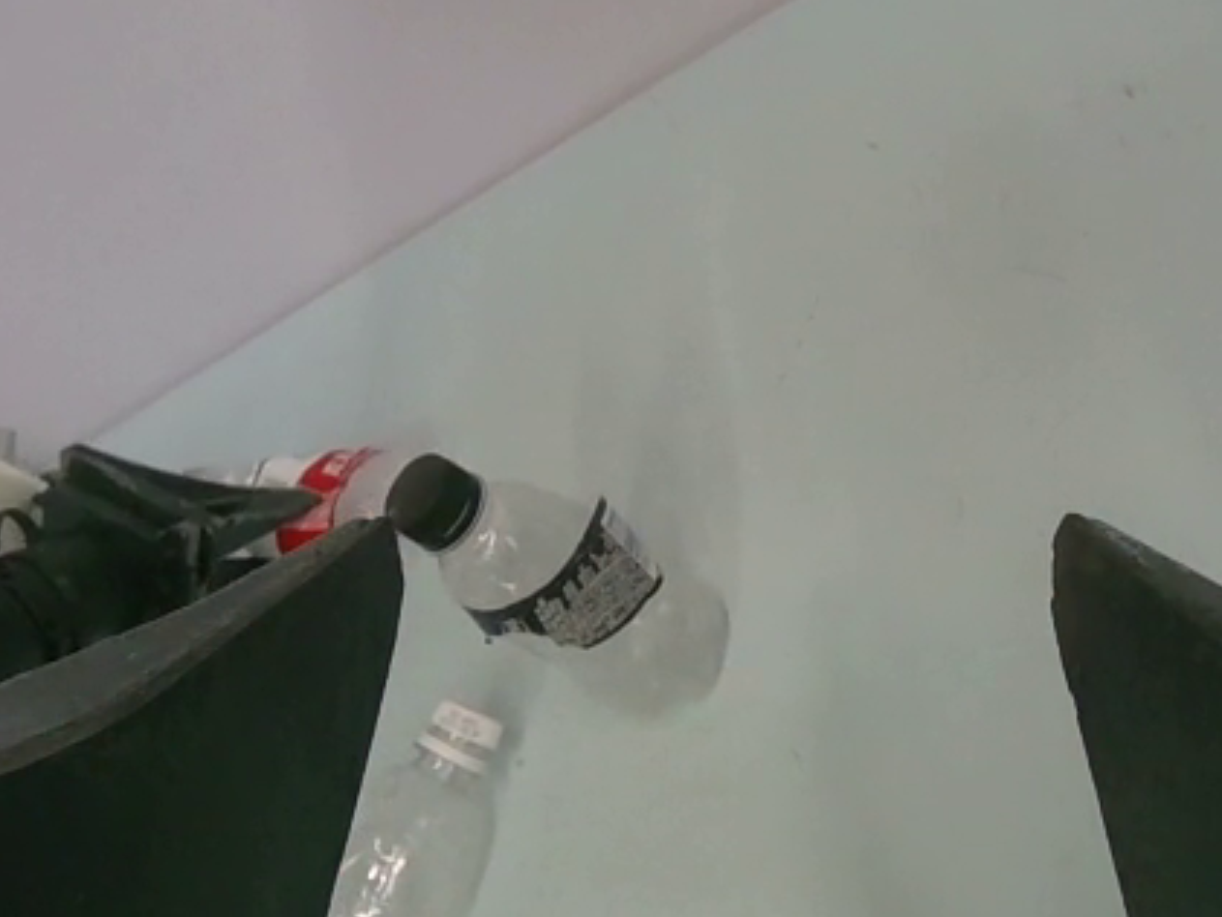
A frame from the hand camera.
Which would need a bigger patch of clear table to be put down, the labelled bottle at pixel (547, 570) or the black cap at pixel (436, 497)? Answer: the labelled bottle
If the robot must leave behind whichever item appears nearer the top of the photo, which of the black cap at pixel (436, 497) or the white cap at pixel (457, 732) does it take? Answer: the white cap
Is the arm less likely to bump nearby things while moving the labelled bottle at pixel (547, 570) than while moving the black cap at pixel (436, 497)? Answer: no
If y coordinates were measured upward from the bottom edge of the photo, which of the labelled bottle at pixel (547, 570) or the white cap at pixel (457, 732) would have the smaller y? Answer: the white cap
